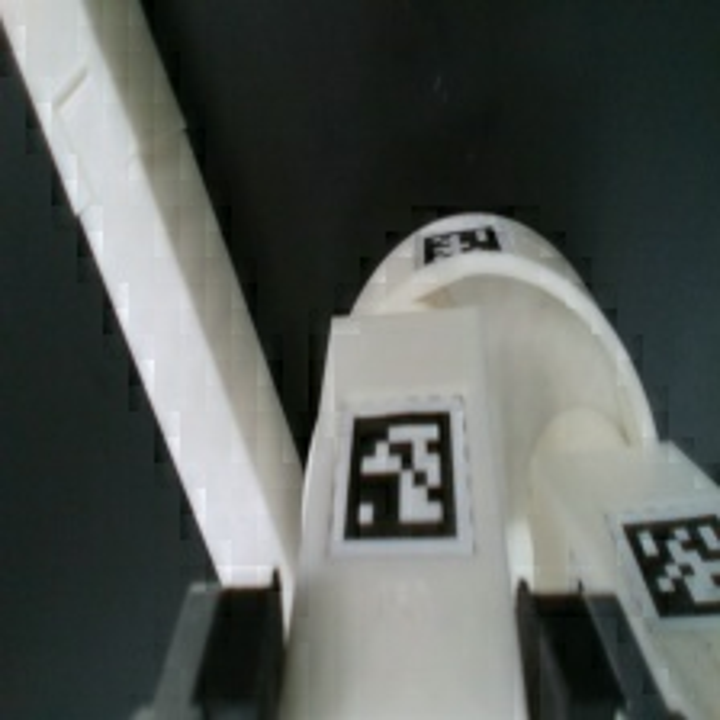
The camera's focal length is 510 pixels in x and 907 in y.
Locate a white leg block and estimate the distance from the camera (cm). (403, 483), 8.7 cm
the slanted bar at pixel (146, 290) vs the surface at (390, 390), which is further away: the slanted bar at pixel (146, 290)
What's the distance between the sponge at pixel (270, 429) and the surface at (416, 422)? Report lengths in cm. There isn't a sponge in this view.
